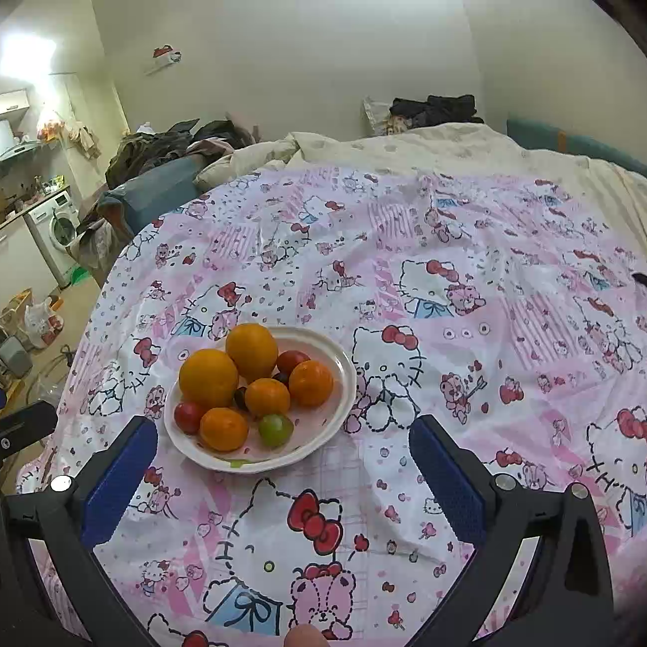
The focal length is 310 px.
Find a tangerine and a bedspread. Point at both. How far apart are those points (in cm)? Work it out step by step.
Tangerine: pixel (310, 378), depth ≈ 28.6 cm
Bedspread: pixel (487, 304), depth ≈ 31.2 cm
Gap in the image plane ≈ 23.6 cm
Depth gap = 31.2 - 28.6 = 2.6 cm
Straight-line distance = √(gap in the image plane² + depth gap²) = √(23.6² + 2.6²) = 23.7 cm
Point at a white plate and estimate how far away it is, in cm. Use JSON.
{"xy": [315, 425], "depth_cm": 27.4}
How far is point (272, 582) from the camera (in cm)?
16.7
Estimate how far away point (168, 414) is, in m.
0.29
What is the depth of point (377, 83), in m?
1.16
